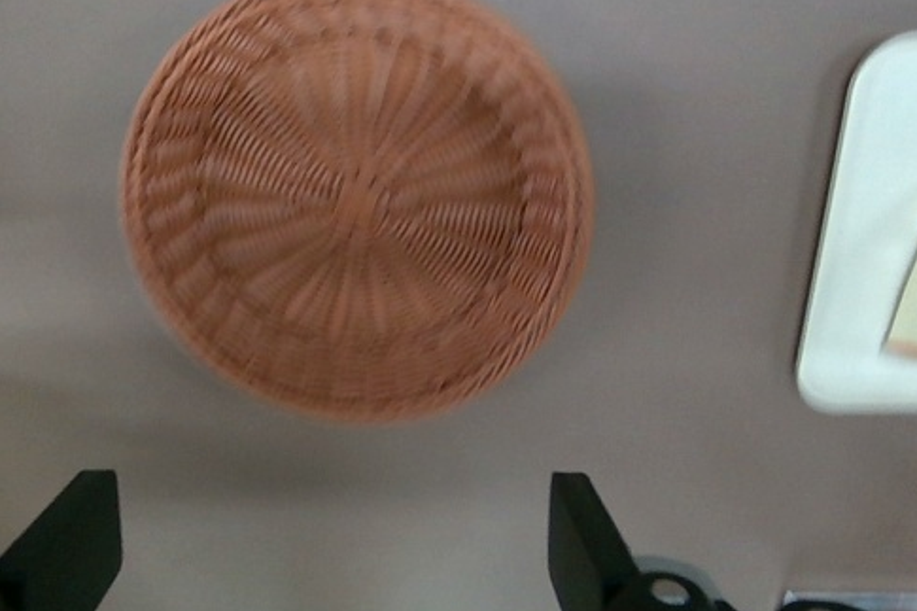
Input: I want to point straight at the empty basket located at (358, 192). In my camera view, up or down?
Output: Up
Input: depth of the empty basket
Answer in centimetres.
Output: 49.5 cm
